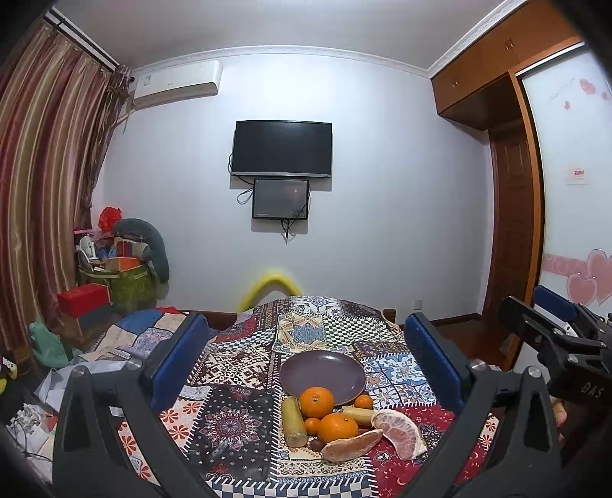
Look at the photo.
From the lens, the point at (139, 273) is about 1.37 meters away.
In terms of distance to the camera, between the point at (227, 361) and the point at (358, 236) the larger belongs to the point at (358, 236).
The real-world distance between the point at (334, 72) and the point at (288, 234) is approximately 1.45 meters.
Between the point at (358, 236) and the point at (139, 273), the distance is 1.68 meters.
